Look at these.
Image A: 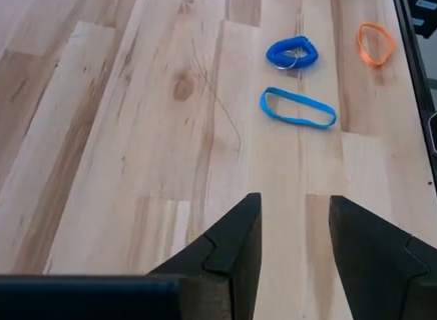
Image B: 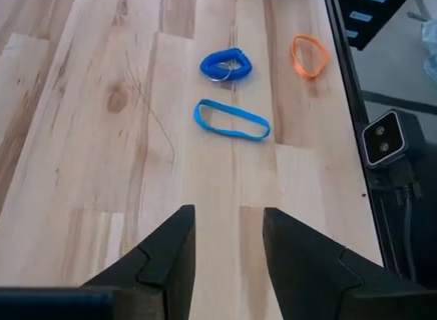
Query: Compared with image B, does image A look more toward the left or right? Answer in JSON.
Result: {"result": "left"}
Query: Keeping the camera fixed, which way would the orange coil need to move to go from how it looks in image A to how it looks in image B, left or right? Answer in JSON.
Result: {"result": "left"}
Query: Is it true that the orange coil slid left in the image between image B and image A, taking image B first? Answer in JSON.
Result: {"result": "no"}
